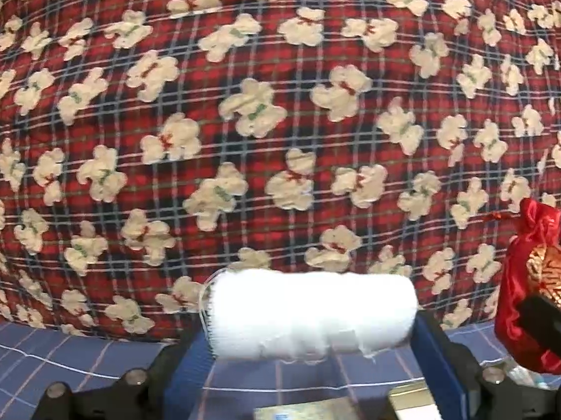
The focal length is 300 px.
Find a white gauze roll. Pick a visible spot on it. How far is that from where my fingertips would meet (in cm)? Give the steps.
Where the fingertips would meet: pixel (314, 314), depth ≈ 13.1 cm
White gauze roll: pixel (261, 313), depth ≈ 10.2 cm
Ahead = object depth − fingertip depth = 10.2 − 13.1 = -2.9 cm
Right of the fingertips ≈ -1.8 cm
Down from the fingertips ≈ -0.8 cm
Total distance = √(ahead² + right² + down²) = √((-2.9)² + (-1.8)² + (-0.8)²) = 3.5 cm
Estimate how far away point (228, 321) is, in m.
0.099
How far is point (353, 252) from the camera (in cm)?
41.9
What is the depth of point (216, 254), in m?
0.374
